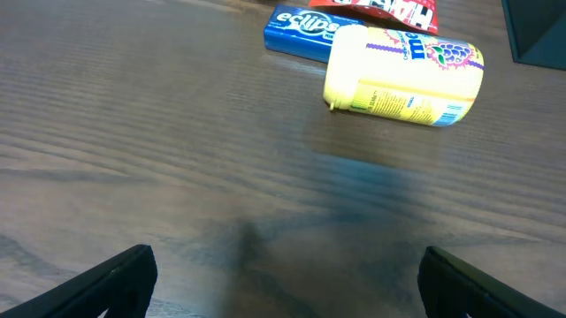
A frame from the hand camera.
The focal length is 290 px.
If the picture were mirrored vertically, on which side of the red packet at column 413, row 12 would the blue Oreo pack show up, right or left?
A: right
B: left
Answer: B
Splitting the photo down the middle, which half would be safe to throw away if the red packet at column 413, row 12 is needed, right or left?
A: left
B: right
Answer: A
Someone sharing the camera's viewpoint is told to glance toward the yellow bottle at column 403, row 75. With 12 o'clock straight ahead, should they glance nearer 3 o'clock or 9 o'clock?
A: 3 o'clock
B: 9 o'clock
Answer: A
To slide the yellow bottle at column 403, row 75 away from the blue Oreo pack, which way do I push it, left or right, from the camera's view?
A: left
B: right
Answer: B
